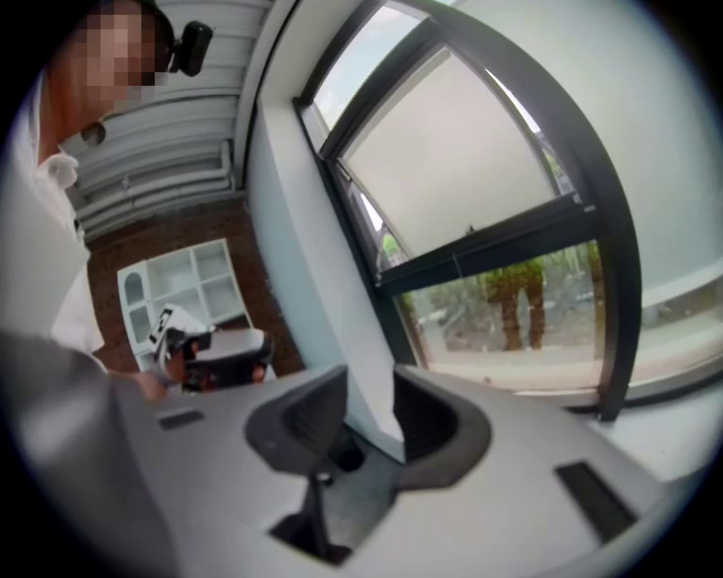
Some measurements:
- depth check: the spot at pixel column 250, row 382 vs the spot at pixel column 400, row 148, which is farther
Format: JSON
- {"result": "spot at pixel column 400, row 148"}
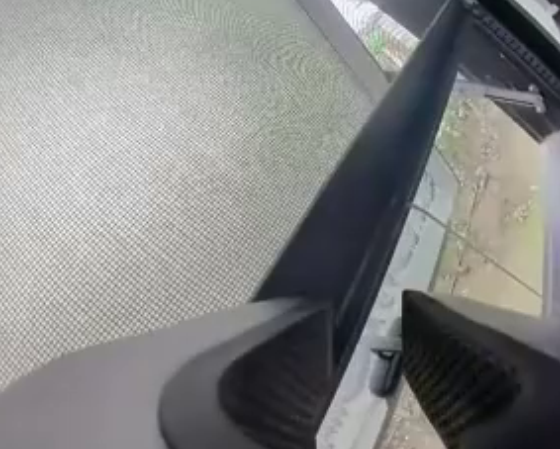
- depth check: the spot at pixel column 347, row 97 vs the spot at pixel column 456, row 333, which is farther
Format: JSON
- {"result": "spot at pixel column 347, row 97"}
